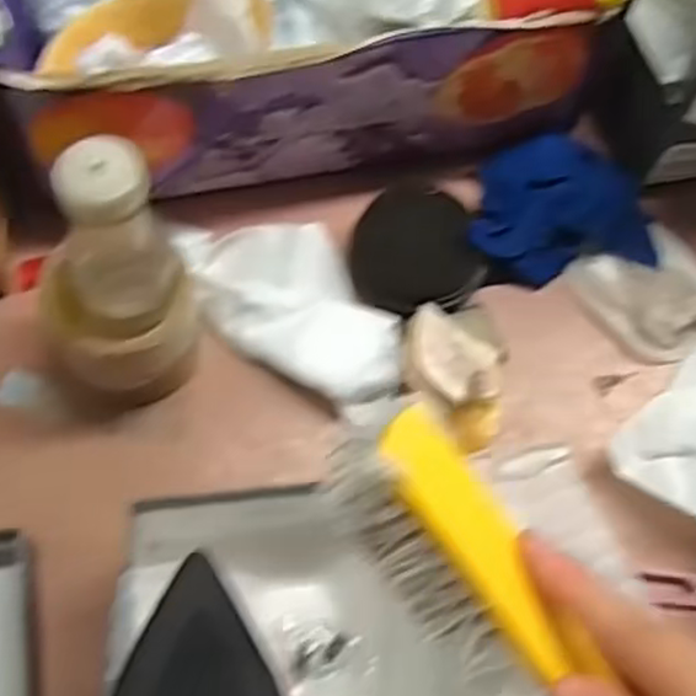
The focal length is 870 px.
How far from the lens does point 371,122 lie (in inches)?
22.84

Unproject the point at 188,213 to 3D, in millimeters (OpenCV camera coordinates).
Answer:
(-111, -95, 604)

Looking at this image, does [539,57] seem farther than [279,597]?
Yes

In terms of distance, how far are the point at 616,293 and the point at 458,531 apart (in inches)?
14.85

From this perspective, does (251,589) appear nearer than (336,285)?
Yes

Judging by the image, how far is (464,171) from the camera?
2.111ft

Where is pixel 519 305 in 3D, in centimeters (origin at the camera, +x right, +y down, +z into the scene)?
(12.1, -3.0, 61.3)

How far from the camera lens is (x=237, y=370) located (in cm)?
56.9

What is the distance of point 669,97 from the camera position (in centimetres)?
56.3

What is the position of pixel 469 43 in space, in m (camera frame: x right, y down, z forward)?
(0.076, -0.190, 0.537)

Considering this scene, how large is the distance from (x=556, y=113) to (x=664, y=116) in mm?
78

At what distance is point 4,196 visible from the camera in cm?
55.6

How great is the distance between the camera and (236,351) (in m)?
0.57

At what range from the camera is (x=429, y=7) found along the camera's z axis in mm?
515

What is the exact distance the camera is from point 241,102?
53.4 centimetres

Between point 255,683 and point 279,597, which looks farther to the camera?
point 279,597

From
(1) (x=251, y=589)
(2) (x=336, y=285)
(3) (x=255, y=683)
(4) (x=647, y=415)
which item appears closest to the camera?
(3) (x=255, y=683)

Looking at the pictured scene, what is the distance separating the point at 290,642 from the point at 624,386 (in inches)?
10.78

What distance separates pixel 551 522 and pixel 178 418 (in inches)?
9.78

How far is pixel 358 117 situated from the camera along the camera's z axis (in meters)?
0.57

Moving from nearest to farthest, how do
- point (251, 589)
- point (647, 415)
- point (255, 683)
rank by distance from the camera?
point (255, 683), point (251, 589), point (647, 415)

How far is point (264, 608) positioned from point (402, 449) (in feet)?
0.80

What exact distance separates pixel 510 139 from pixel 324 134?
0.15 metres
